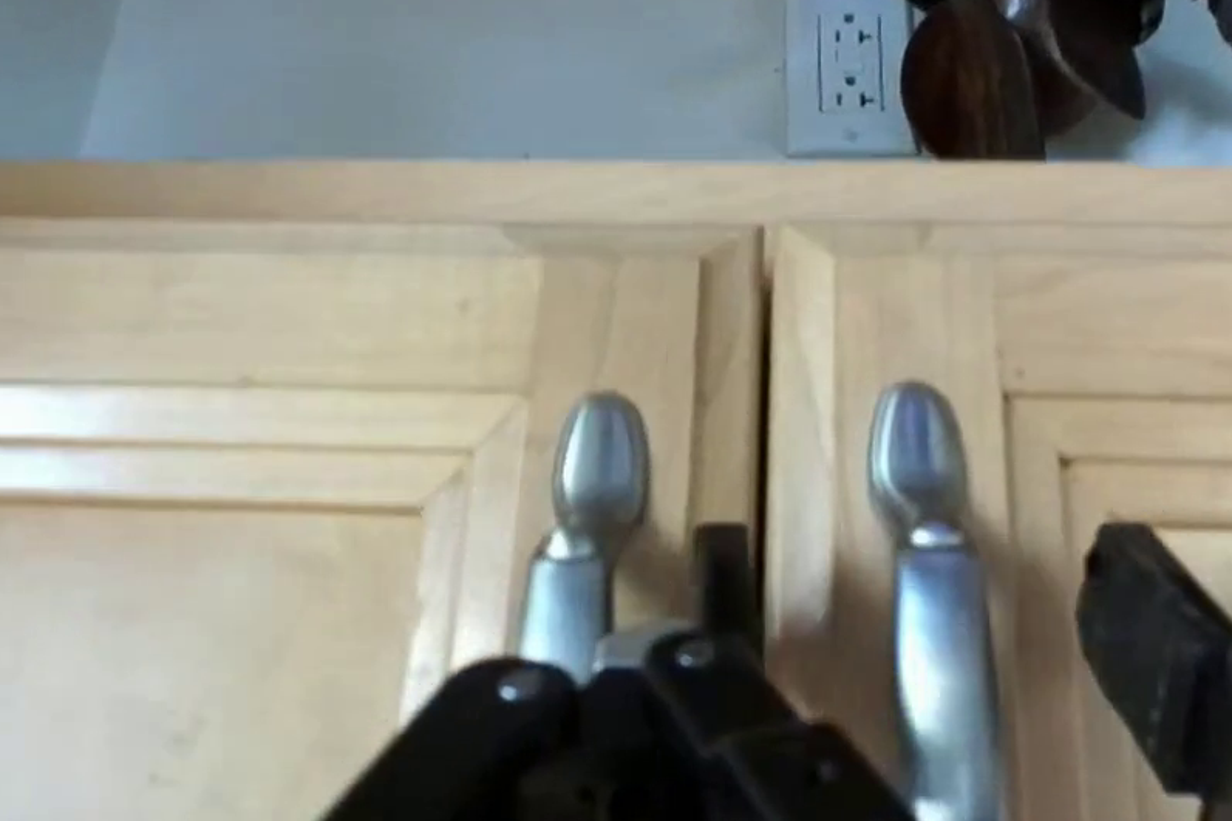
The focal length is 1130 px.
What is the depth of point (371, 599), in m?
0.191
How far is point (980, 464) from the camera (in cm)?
18.1
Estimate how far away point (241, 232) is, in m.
0.210
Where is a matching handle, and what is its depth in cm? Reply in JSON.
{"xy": [600, 475], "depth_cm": 18.1}
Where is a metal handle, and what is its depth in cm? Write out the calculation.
Location: (945, 670)
Edge pixels: (893, 618), (987, 607)
Apparent size = sqrt((987 - 893)**2 + (618 - 607)**2) = 95 px
True size ~ 1.3 cm
Distance = focal length * true size / apparent size = 1130 * 1.3 / 95 = 15.5 cm
